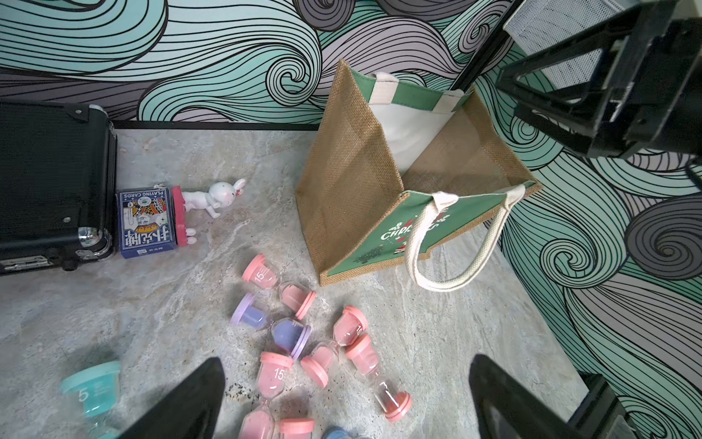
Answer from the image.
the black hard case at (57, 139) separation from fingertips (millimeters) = 442
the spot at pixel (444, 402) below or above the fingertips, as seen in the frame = below
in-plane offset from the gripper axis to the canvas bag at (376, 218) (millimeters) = right by 33 and down by 27
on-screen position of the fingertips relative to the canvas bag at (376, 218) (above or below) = below
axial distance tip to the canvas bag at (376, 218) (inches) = 7.0
